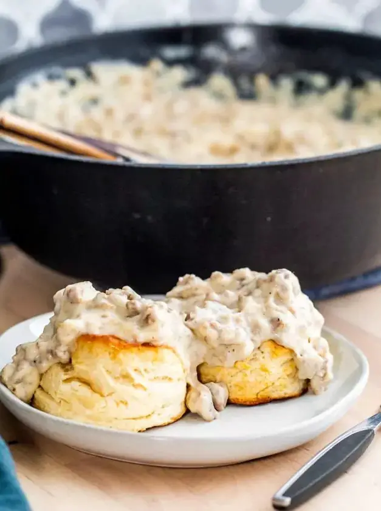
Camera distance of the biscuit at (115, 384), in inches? about 20.9 inches
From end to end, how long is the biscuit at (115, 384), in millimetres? about 66 millimetres
